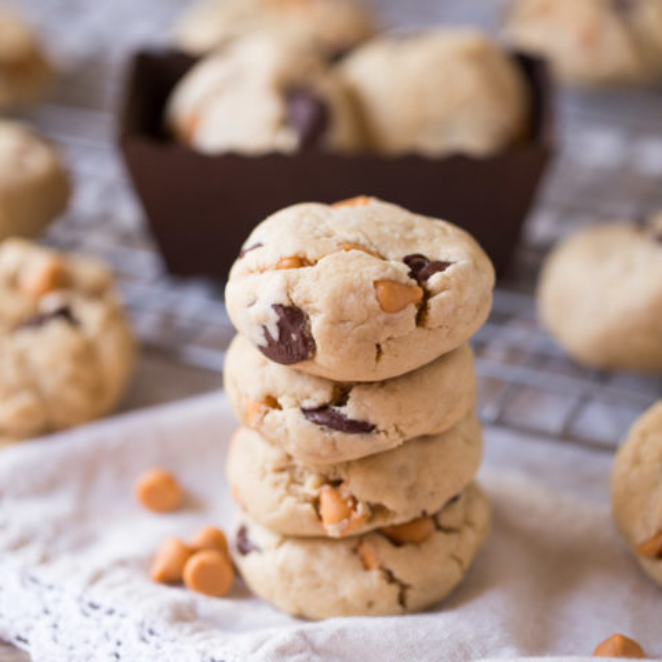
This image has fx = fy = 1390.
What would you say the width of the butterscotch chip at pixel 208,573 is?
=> ~1.1 centimeters
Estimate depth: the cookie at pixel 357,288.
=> ~28.9 centimeters
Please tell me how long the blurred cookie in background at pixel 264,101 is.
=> ~5.7 centimeters
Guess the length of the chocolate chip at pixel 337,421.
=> ~1.6 centimeters
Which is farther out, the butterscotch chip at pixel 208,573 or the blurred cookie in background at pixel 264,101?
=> the blurred cookie in background
